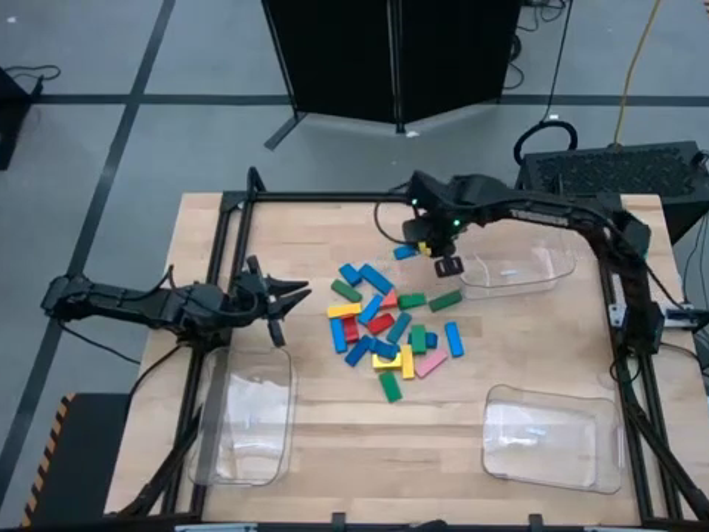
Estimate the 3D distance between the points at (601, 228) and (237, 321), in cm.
64.4
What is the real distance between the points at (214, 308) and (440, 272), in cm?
40.7
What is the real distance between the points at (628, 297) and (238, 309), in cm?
70.1
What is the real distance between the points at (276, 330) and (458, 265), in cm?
36.1
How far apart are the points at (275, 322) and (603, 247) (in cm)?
56.9
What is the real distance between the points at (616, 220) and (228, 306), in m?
0.69
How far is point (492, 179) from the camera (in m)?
0.77
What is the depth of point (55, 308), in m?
0.86
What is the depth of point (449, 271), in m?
0.91
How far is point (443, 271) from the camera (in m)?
0.91
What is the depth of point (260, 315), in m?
0.88
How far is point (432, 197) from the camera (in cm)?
81.8
